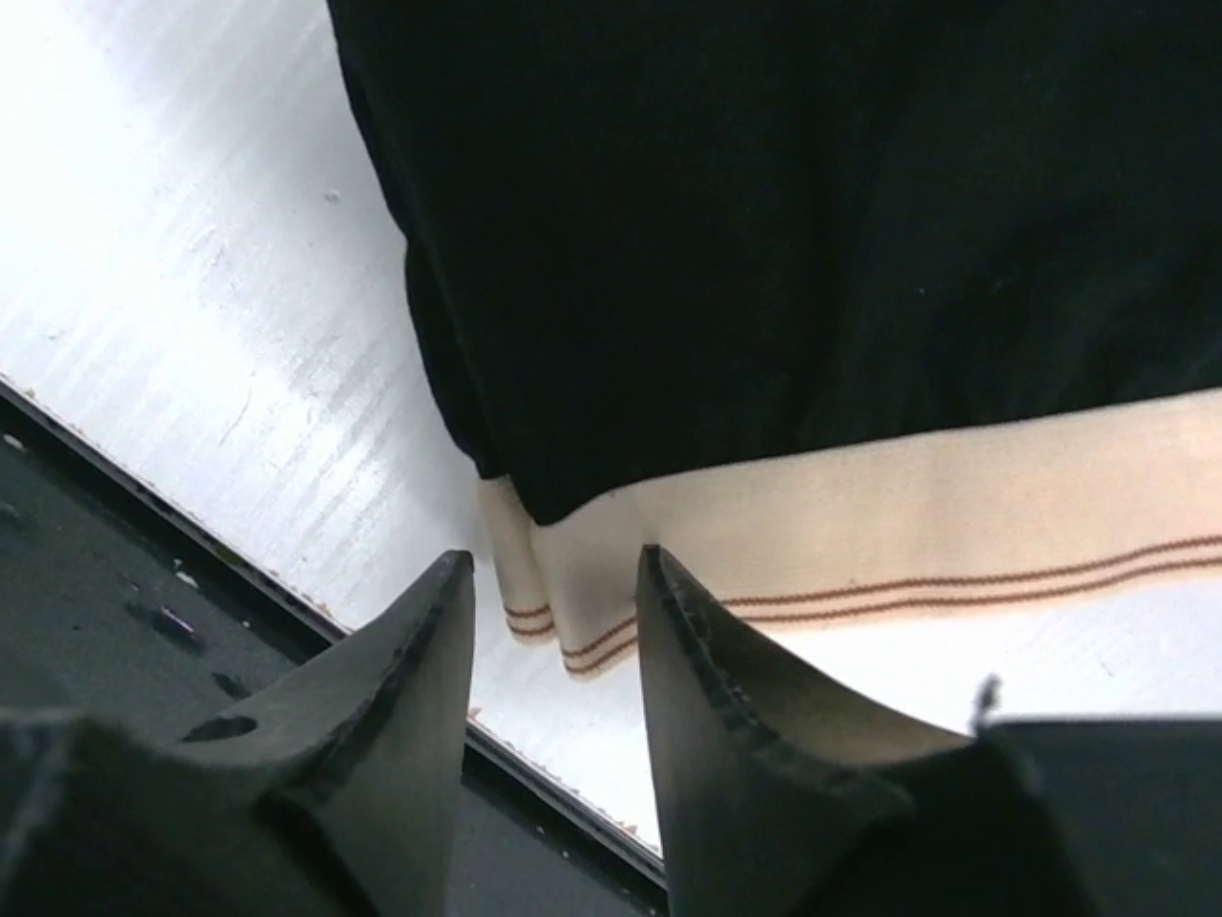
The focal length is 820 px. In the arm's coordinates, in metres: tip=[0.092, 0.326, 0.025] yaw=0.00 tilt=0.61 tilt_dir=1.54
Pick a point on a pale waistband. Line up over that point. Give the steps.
Pale waistband: at (936, 507)
Where the gripper would land: (542, 551)
Offset right in the picture ≈ 0.071 m
Offset up in the picture ≈ 0.009 m
Picture right, in the arm's axes = (cos(yaw), sin(yaw)) = (cos(0.00), sin(0.00)) = (1.000, 0.000)
Picture up, in the arm's axes = (-sin(yaw), cos(yaw)) = (0.000, 1.000)
Move = offset right × picture right + offset up × picture up = 0.071 × (1.000, 0.000) + 0.009 × (0.000, 1.000) = (0.071, 0.009) m
New position = tip + move = (0.092, 0.326) + (0.071, 0.009) = (0.163, 0.335) m
Length of the move = √(0.071² + 0.009²) = 0.072 m
Lined up already (within 0.02 m)? 0.072 ≥ 0.02, so no
